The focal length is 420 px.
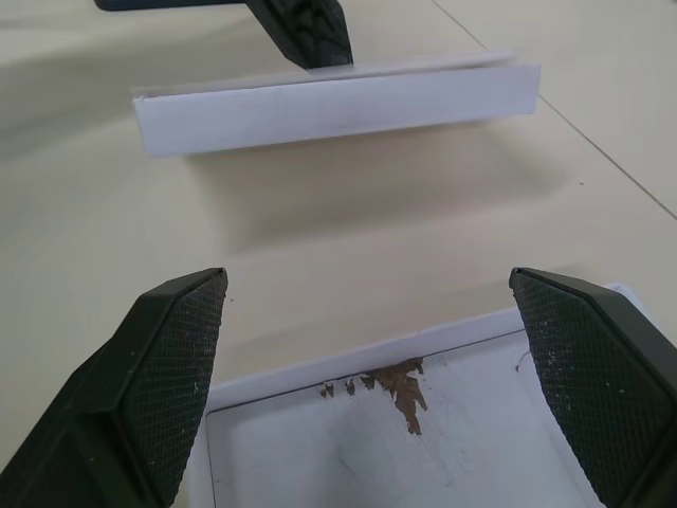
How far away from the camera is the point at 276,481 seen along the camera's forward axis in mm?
145

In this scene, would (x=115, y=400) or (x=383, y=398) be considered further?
(x=383, y=398)

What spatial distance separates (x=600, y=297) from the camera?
74mm

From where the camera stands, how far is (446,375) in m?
0.17

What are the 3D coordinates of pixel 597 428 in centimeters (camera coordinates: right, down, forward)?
(4.4, 2.9, 6.9)

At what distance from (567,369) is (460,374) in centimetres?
9.6

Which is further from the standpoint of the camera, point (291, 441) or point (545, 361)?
point (291, 441)

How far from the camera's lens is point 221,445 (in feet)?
0.49

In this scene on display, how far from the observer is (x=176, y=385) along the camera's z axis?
2.80 inches

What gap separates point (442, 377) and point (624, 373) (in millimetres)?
109

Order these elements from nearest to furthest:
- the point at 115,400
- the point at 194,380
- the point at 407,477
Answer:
the point at 115,400 → the point at 194,380 → the point at 407,477

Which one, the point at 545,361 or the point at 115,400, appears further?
the point at 545,361

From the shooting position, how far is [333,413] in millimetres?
158

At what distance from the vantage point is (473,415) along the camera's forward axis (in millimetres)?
161

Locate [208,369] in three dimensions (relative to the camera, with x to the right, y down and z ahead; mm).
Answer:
(-26, 25, 89)

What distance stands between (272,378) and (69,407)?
10.8cm

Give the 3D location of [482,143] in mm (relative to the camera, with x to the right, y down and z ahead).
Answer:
(98, -72, 271)

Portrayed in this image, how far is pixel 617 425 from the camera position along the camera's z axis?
65mm

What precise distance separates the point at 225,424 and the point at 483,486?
0.10 m

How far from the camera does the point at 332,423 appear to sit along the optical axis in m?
0.16

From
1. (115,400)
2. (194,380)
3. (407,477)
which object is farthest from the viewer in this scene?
(407,477)

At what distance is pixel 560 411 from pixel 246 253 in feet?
0.52

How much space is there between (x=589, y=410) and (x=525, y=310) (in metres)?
0.03
